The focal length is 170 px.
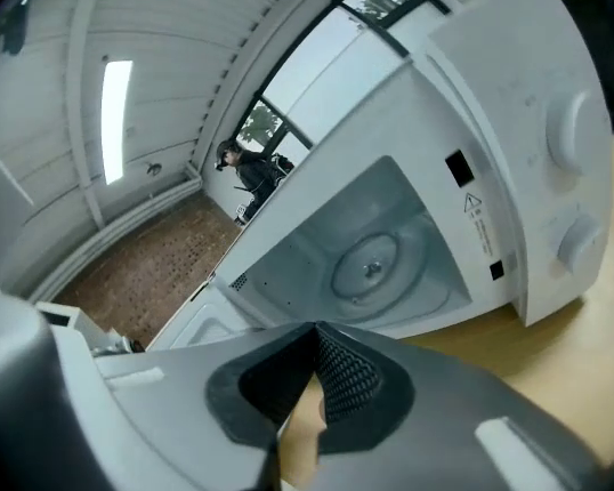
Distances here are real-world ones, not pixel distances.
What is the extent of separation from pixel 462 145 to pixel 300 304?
344 millimetres

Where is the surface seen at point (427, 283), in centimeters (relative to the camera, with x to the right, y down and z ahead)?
(14.5, 4.7, 17.9)

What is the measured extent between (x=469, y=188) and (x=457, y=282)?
0.114 m

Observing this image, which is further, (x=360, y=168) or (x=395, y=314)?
(x=395, y=314)

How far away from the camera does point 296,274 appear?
15.27 inches

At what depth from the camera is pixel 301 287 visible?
0.375 metres

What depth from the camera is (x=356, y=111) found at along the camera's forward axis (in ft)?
0.255

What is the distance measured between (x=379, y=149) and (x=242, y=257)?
17.5cm

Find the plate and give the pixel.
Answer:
(377,258)

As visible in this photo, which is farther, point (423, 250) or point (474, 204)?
point (423, 250)

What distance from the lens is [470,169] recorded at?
7.0cm

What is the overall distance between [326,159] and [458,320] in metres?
0.197

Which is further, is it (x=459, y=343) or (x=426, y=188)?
(x=459, y=343)

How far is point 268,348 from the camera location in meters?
0.073

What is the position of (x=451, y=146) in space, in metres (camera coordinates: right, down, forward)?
(0.080, -0.055, 0.069)

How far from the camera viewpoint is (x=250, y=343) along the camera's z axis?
0.077 m

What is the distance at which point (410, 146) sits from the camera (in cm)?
8.0

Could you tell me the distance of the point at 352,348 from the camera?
0.073 metres
